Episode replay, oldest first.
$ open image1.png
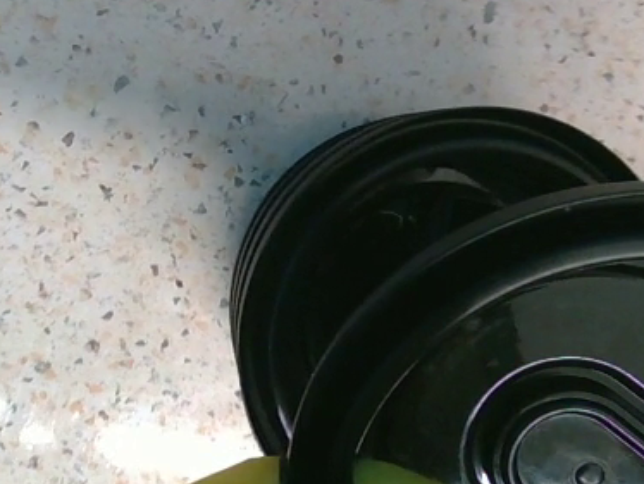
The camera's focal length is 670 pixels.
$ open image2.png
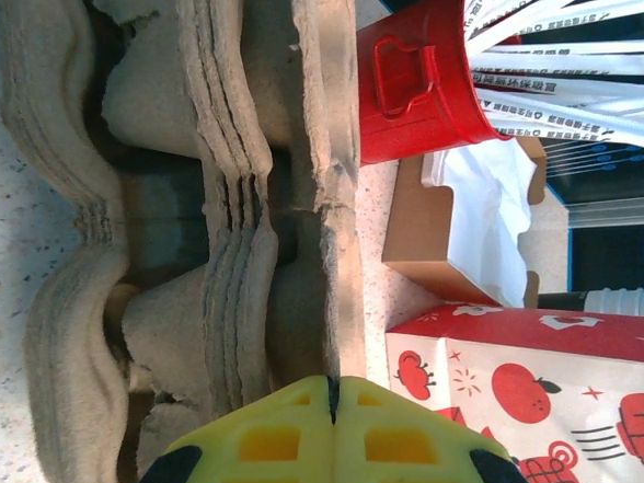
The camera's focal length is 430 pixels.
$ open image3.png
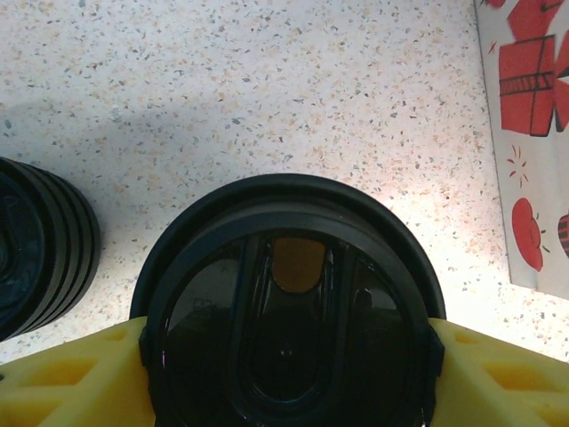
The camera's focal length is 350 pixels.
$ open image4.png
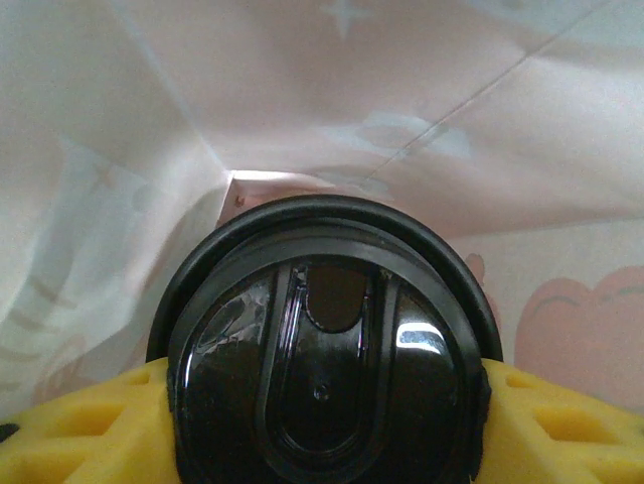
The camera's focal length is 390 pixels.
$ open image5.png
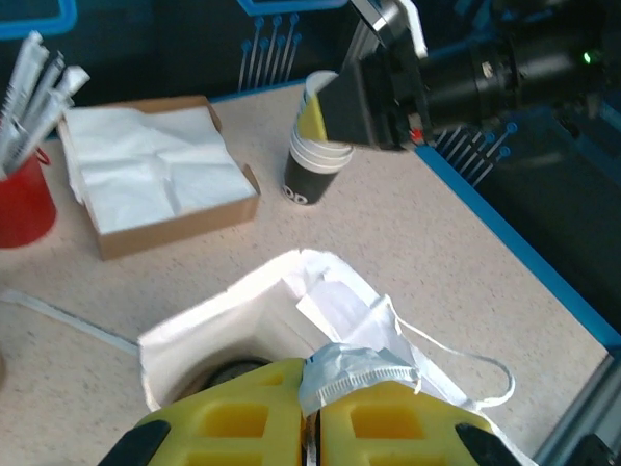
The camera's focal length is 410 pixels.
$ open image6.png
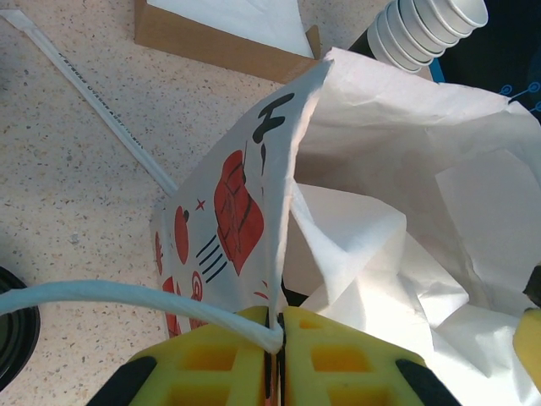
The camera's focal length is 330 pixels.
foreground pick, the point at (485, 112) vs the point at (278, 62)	The point at (485, 112)
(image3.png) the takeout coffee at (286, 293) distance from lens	8.5 centimeters
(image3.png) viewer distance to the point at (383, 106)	21.4 centimeters
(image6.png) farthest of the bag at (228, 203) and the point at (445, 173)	The point at (445, 173)
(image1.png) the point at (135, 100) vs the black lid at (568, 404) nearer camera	The black lid at (568, 404)
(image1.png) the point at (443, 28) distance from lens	17.3 centimeters
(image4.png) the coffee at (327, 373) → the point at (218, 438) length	2.5 centimeters
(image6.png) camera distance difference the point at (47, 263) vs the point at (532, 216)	10.2 centimeters
